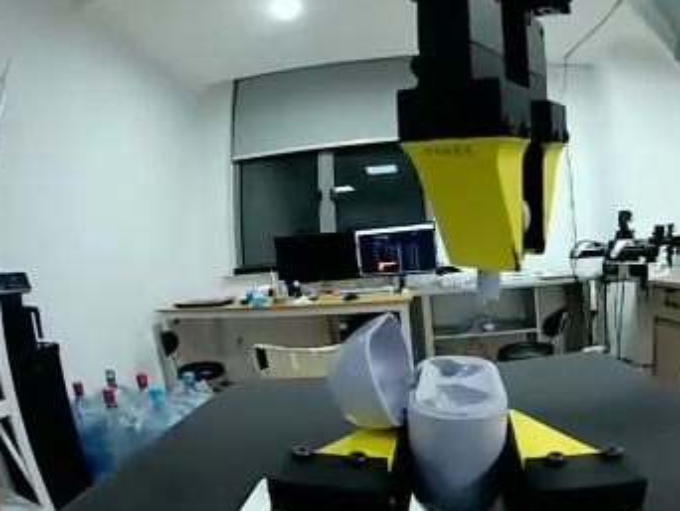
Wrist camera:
Query: So how far is the open earbud case seen at 456,404 from pixel 408,279? [m] Leave out the unit.
Result: 2.70
Query: Could you estimate how far pixel 146,335 is from the camera? [m] Leave out the unit.
Result: 2.53
Query: Work out how far the open earbud case seen at 456,404 is from the camera's viewpoint. [m] Leave out the unit.
Result: 0.09
